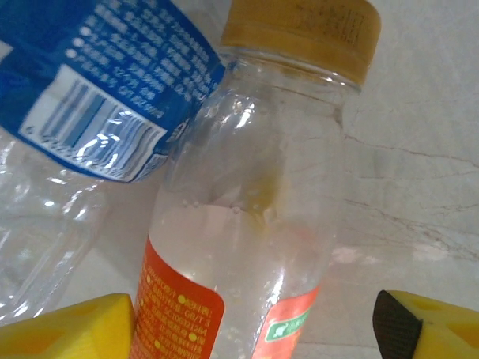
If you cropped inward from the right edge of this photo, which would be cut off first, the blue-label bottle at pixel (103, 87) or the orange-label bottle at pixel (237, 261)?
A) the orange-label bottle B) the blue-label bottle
A) the orange-label bottle

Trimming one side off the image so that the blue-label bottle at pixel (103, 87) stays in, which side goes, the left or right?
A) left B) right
B) right

